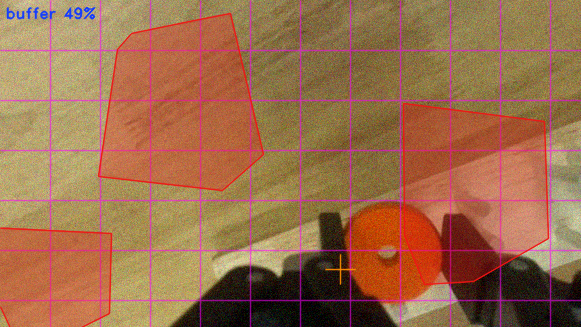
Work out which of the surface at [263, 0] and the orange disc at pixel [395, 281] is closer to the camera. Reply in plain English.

That would be the orange disc at pixel [395, 281].

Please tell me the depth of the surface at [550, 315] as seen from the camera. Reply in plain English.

It's about 9.4 cm away.

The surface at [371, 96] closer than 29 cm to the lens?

yep

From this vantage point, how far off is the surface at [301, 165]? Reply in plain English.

20.5 cm from the camera.

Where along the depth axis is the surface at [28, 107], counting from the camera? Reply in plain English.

Depth: 21.3 cm.

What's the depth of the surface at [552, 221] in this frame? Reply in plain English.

Around 19.7 cm.

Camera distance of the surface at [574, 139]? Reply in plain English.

I'd say 19.4 cm.

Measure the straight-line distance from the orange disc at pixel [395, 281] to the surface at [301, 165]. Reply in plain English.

6.7 cm

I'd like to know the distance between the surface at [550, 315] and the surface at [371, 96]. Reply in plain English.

Somewhere around 12.5 cm.

